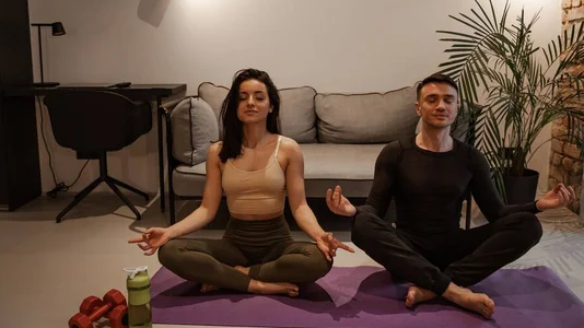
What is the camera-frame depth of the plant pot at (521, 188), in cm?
362.9
